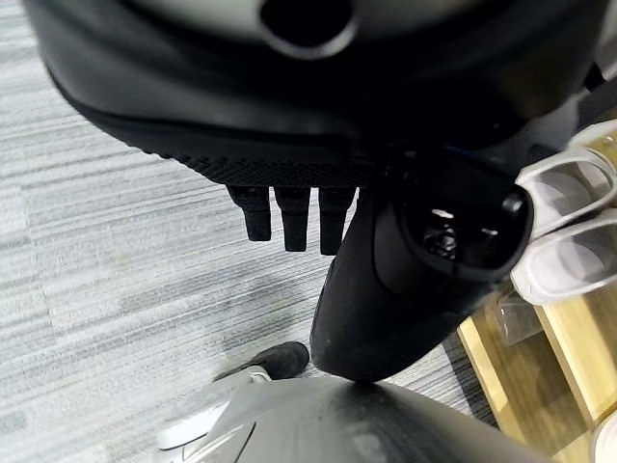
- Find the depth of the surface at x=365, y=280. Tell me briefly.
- Looking through the camera, the surface at x=365, y=280 is about 6.3 centimetres away.
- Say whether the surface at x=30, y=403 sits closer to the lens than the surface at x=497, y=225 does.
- No
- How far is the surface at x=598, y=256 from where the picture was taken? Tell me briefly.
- The estimated depth of the surface at x=598, y=256 from the camera is 36.6 centimetres.
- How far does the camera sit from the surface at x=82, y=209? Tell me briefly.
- The camera is separated from the surface at x=82, y=209 by 51.2 centimetres.
